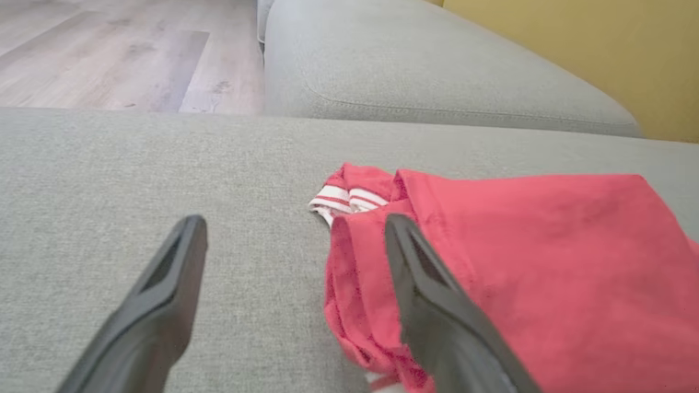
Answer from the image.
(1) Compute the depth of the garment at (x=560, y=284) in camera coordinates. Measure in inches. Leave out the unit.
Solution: 7.5
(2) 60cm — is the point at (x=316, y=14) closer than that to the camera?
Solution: Nope.
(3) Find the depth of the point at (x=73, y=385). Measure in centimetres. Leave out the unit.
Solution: 5.7
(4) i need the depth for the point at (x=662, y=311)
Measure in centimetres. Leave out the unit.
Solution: 19.7
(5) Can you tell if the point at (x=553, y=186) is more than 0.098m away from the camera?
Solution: Yep.
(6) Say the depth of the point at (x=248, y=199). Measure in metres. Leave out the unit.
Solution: 0.277
